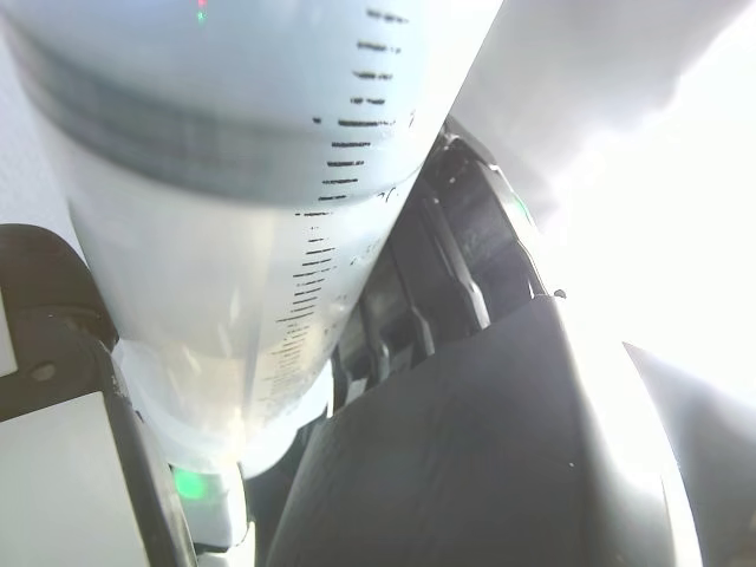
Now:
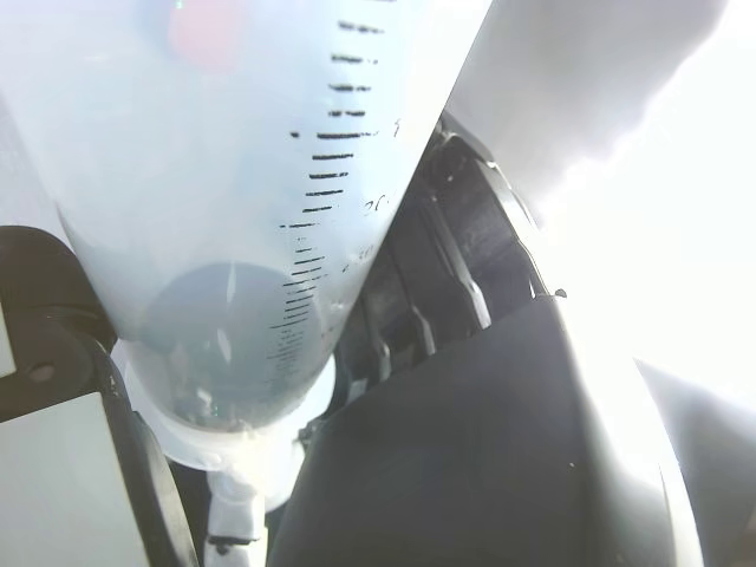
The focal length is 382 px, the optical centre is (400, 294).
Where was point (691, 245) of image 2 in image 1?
[713, 237]
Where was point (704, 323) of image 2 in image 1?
[720, 319]
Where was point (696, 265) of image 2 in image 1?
[716, 258]
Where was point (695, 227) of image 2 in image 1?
[718, 218]
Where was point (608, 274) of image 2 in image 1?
[625, 266]
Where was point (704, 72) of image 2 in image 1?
[740, 53]
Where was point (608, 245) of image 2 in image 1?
[627, 235]
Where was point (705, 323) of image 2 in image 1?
[721, 319]
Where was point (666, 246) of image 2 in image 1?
[687, 238]
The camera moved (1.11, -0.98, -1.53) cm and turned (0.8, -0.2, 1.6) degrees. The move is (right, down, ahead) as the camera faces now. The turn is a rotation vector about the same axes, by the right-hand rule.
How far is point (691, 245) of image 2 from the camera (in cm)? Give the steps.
Same point in image 1: (713, 237)
Lens distortion: small
With the camera's turn undone = (713, 237) rotated by (-0.8, 0.2, -1.6) degrees = (713, 234)
Parallax in x = 713 - 691 = 22 px
Pixels from centre = 713 - 400 = 313 px
Depth = (focal length * move right - pixels from centre * move ahead) / parallax = (382 * 1.11 - 313 * (-1.53)) / 22 = (424.02 - (-478.89)) / 22 = 902.91 / 22 = 41.0 cm
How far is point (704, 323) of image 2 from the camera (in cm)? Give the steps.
Same point in image 1: (720, 319)
Lens distortion: small
With the camera's turn undone = (720, 319) rotated by (-0.8, 0.2, -1.6) degrees = (723, 315)
Parallax in x = 723 - 704 = 19 px
Pixels from centre = 723 - 400 = 323 px
Depth = (focal length * move right - pixels from centre * move ahead) / parallax = (382 * 1.11 - 323 * (-1.53)) / 19 = (424.02 - (-494.19)) / 19 = 918.21 / 19 = 48.3 cm
